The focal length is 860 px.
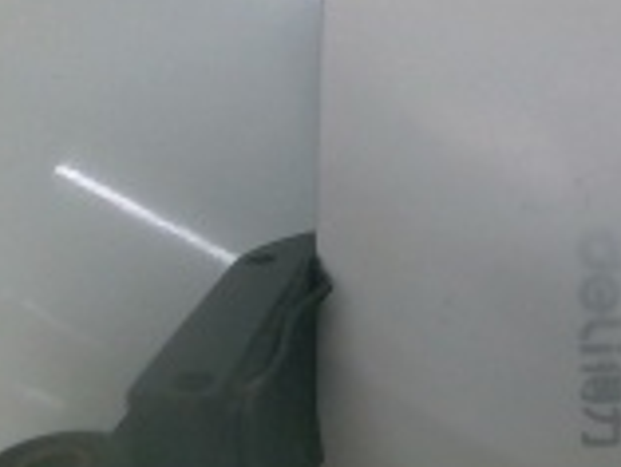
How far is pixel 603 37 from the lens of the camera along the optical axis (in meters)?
0.087

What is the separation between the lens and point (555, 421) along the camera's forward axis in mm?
85

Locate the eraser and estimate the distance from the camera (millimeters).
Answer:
[595,223], 85 millimeters

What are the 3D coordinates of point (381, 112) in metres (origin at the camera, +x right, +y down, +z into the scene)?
(0.008, -0.013, 0.092)

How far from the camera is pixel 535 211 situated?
0.087 metres

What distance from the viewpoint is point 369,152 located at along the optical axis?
0.301ft

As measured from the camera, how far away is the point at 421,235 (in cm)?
9.0

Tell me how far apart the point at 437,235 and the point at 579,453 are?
0.027 m

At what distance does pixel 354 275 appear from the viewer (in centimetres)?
9.2

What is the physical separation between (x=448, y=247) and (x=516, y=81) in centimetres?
1.9

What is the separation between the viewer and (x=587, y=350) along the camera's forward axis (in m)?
0.085

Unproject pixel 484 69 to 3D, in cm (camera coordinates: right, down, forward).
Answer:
(1.8, -1.7, 9.0)

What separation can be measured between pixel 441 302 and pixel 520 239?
1.1 centimetres

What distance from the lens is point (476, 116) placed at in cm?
8.9

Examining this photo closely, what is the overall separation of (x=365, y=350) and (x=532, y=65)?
0.114 feet
